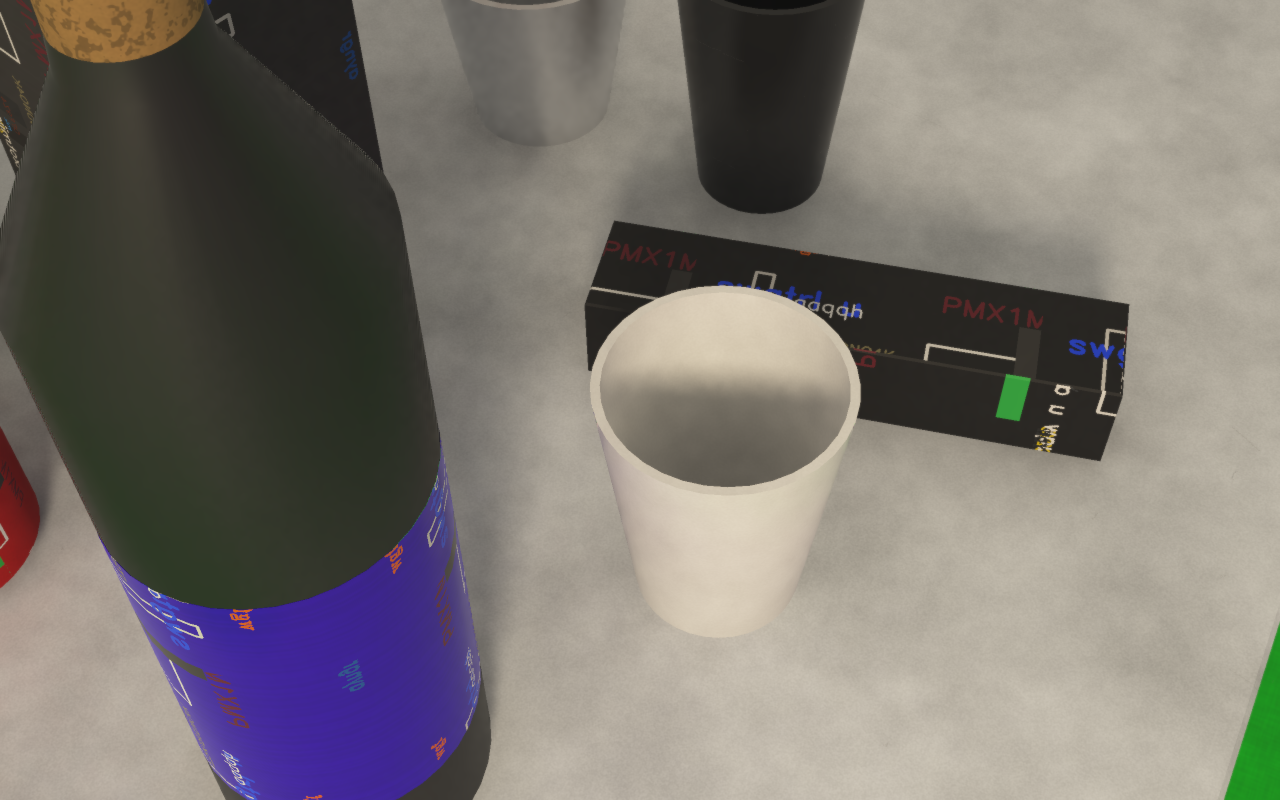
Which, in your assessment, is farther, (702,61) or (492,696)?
(702,61)

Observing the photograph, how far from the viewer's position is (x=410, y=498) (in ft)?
1.297

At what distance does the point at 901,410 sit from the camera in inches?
23.90

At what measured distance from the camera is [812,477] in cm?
48.1

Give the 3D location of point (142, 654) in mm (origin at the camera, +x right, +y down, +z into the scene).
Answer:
(-169, 86, 558)

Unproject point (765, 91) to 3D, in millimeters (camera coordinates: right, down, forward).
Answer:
(48, -117, 625)

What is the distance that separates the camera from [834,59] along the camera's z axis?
0.623 m

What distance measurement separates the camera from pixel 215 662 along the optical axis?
410 millimetres

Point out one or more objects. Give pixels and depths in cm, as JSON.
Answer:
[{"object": "box", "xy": [906, 335], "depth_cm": 59.1}]

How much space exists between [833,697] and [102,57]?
33.7 cm

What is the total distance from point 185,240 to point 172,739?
272 mm

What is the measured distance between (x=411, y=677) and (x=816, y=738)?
155 millimetres

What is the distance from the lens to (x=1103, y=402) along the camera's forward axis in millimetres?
578

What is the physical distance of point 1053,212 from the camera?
0.684 metres

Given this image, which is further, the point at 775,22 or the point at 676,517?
the point at 775,22

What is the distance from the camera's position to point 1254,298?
25.70 inches

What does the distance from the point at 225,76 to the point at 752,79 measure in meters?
0.335

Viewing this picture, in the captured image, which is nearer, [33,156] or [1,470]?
[33,156]
